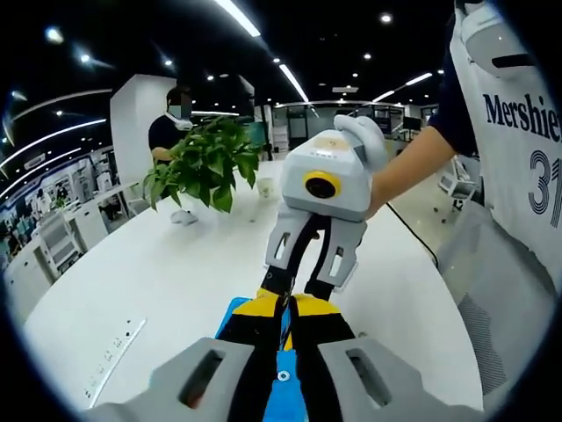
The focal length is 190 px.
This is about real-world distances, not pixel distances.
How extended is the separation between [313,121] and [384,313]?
5.884 m

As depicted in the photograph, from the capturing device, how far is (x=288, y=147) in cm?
565.1

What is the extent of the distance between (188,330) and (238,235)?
0.315 meters

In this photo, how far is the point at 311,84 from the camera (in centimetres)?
444.0

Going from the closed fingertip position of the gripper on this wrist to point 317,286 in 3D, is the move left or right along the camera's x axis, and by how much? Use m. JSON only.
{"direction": "right", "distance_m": 0.024}

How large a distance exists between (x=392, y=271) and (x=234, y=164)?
0.481 metres

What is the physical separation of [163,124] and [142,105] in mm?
2101

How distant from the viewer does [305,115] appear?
5.191 metres

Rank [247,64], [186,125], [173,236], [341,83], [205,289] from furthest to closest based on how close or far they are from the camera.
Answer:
[341,83]
[247,64]
[186,125]
[173,236]
[205,289]

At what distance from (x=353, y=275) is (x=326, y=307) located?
10.63 inches

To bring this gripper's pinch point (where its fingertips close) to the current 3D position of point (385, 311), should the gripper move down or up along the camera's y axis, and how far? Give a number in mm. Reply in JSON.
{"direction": "down", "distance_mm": 103}

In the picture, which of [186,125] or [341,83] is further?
[341,83]

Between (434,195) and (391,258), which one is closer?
(391,258)

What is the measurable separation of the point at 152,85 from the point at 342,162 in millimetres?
3677

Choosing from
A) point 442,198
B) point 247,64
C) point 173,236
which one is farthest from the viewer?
point 247,64

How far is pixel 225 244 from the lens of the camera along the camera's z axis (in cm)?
47.6

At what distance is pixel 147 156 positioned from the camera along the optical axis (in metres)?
2.416

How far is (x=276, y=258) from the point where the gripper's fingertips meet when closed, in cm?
5.1

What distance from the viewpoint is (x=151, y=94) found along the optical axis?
2.077 metres

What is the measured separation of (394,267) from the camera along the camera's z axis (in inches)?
12.77

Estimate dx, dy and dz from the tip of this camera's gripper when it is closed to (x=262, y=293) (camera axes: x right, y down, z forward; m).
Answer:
(-0.022, 0.010, 0.030)

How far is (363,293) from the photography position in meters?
0.284

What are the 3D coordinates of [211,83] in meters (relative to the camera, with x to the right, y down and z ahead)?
(-1.655, -2.928, 3.241)

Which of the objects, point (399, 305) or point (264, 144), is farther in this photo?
point (264, 144)

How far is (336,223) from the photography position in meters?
0.165

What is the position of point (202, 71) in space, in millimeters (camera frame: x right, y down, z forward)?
(-1628, -2815, 2641)

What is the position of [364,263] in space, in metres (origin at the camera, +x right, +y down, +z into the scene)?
(0.172, 0.108, 0.355)
